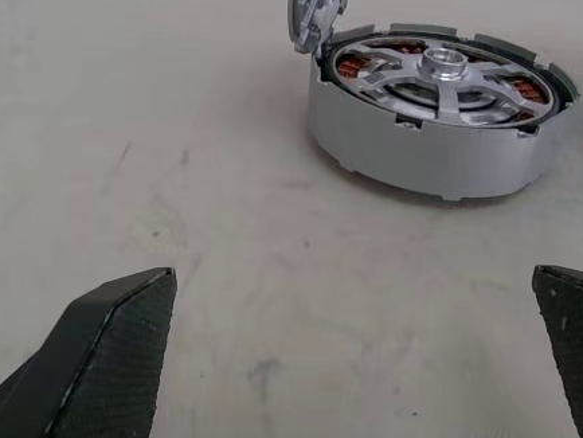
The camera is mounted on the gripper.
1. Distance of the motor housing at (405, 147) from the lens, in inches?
6.9 inches, roughly.
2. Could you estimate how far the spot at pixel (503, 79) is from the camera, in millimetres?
Around 200 millimetres.
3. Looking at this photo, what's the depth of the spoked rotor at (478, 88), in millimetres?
I'd say 190 millimetres.
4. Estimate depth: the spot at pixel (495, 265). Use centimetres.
Close to 15.2 centimetres.
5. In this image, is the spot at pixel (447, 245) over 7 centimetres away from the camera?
Yes
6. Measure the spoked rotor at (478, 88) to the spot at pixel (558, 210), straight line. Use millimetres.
That's roughly 51 millimetres.
